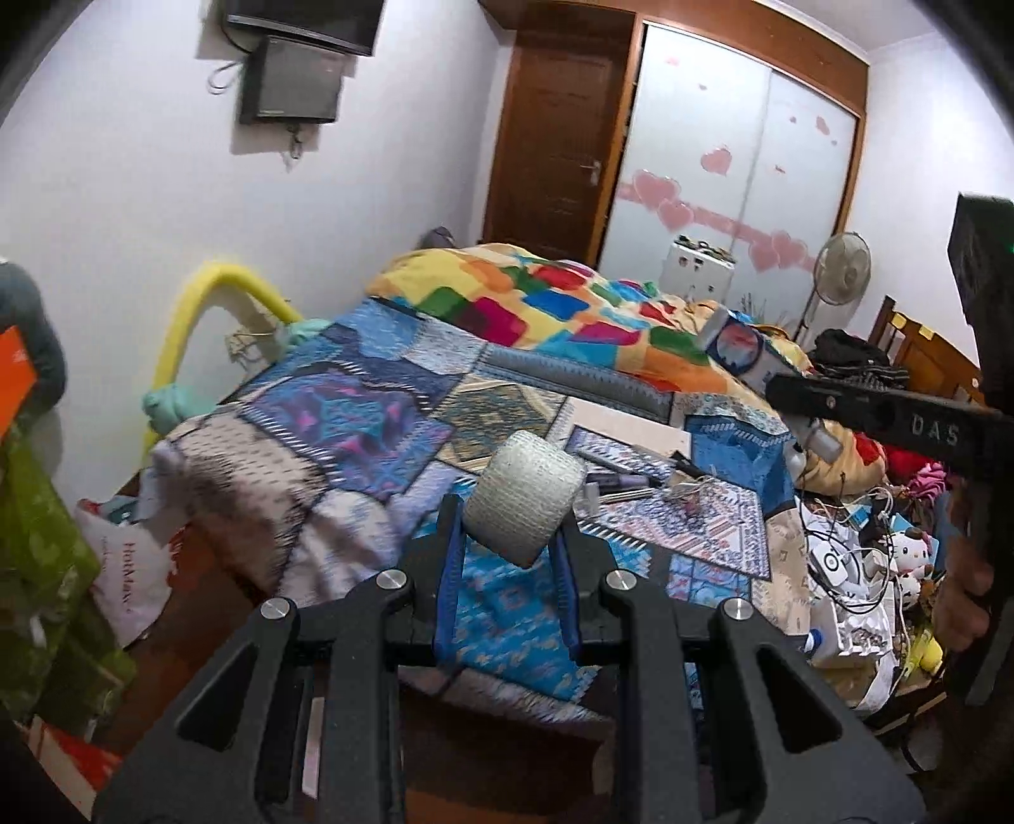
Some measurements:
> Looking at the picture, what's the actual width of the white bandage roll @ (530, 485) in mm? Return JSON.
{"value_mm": 24}
